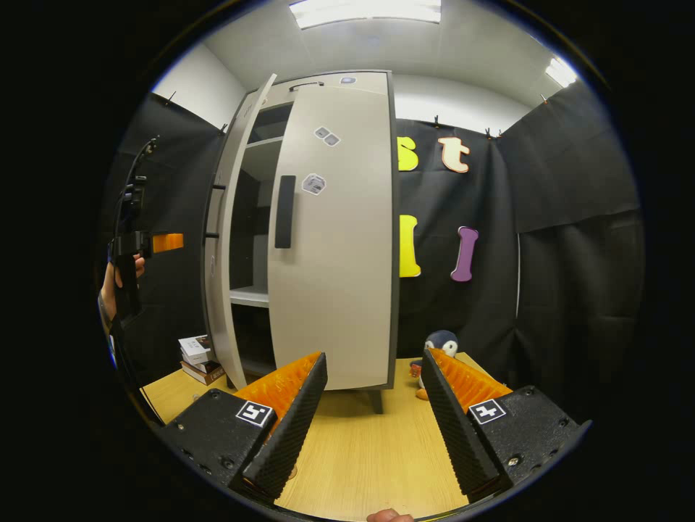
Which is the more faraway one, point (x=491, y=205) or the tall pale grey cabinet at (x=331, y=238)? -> point (x=491, y=205)
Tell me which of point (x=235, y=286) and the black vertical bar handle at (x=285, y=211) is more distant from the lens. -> point (x=235, y=286)
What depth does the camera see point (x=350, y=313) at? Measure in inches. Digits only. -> 13.8
